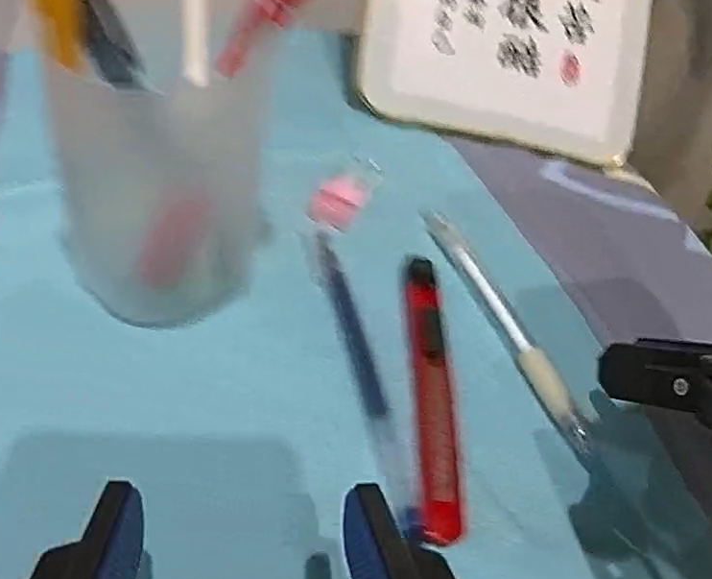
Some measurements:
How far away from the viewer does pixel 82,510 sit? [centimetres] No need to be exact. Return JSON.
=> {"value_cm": 15}
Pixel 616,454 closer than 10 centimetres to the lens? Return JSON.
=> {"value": false}
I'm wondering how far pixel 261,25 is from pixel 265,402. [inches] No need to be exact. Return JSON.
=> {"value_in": 5}
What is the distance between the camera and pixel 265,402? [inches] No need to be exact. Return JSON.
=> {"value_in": 7}
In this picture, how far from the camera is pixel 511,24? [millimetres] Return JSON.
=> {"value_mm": 329}
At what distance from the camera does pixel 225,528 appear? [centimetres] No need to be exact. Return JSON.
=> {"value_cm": 15}
